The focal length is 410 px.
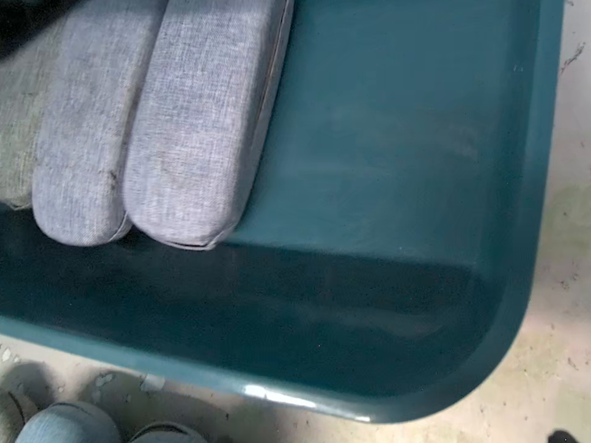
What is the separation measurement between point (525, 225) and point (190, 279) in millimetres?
190

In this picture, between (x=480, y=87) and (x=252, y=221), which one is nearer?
(x=480, y=87)

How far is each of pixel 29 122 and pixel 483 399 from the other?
11.56 inches

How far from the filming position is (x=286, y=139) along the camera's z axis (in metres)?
0.24

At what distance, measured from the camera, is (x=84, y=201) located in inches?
9.99

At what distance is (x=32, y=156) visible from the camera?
280 millimetres

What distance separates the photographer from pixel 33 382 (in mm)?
304

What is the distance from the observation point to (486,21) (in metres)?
0.20

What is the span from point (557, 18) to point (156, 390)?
26.4cm

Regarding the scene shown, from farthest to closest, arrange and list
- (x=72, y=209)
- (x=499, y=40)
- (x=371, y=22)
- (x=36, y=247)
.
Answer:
(x=36, y=247) → (x=72, y=209) → (x=371, y=22) → (x=499, y=40)

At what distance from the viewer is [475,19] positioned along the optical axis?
0.20m

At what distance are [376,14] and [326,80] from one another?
4.5cm

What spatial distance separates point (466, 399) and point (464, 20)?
0.18m

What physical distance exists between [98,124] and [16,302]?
9.2cm

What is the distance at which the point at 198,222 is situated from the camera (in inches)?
8.86

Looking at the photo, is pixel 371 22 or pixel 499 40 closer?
pixel 499 40

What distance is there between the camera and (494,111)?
19.1 centimetres

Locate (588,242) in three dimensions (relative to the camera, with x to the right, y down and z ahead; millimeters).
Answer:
(135, 9, 167)

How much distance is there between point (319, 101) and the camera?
0.24m

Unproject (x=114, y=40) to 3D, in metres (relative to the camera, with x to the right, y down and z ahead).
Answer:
(-0.097, -0.095, 0.253)

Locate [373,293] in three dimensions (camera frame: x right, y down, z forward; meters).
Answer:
(0.041, 0.034, 0.206)

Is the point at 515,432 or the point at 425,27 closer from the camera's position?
the point at 515,432

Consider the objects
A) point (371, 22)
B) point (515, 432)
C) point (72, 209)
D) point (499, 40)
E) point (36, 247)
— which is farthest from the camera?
point (36, 247)
